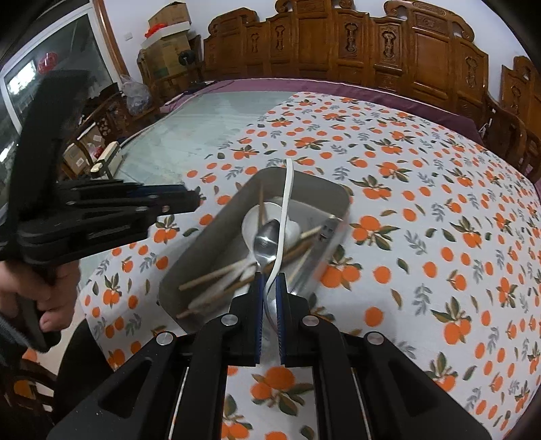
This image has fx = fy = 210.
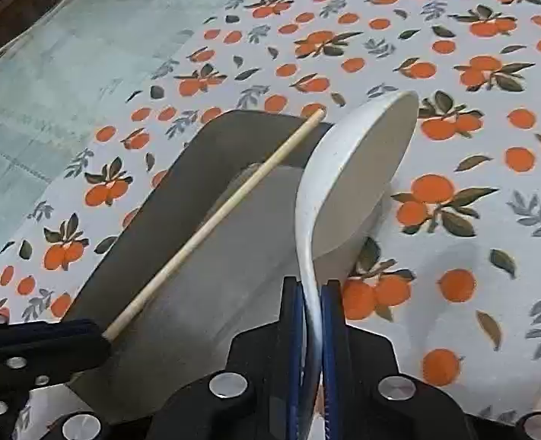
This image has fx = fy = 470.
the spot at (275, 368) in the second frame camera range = 88 mm
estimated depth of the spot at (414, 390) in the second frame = 79 mm
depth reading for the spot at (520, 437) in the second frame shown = 63 mm
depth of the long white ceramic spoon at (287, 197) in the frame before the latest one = 161 mm
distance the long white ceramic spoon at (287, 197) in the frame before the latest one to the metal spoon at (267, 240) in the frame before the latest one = 53 mm
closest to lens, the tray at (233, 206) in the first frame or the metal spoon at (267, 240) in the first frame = The metal spoon
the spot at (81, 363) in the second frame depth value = 194 mm
